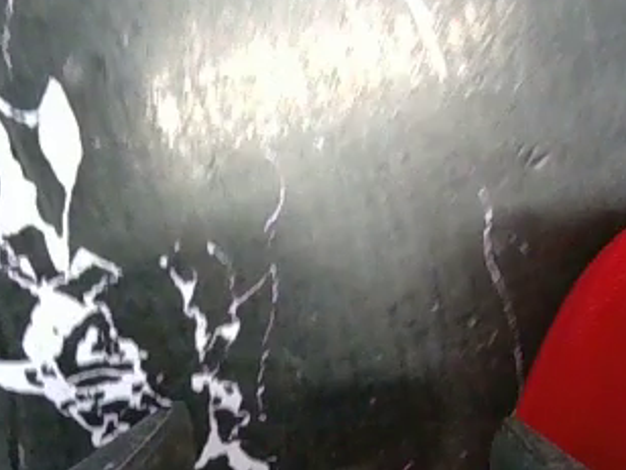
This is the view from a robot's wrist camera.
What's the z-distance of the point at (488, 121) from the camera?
Roughly 158 millimeters from the viewpoint.
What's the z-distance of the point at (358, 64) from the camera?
Roughly 149 millimeters from the viewpoint.
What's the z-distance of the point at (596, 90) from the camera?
Roughly 164 millimeters from the viewpoint.
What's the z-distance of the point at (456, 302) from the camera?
Roughly 163 millimeters from the viewpoint.
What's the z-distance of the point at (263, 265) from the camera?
Roughly 150 millimeters from the viewpoint.
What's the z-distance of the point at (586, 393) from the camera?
Roughly 146 millimeters from the viewpoint.
